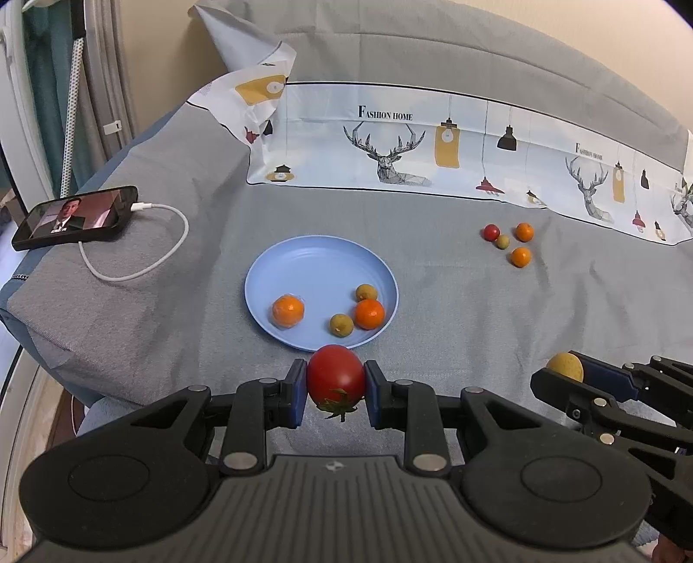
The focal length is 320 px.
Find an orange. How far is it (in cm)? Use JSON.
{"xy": [369, 315], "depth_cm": 38.3}
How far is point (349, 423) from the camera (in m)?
0.319
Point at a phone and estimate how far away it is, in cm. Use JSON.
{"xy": [95, 215], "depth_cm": 25.0}
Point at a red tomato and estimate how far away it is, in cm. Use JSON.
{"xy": [335, 378], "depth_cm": 13.1}
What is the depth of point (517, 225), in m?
0.585
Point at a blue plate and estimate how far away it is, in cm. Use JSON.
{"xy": [318, 268], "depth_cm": 45.3}
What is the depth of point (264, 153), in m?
0.683
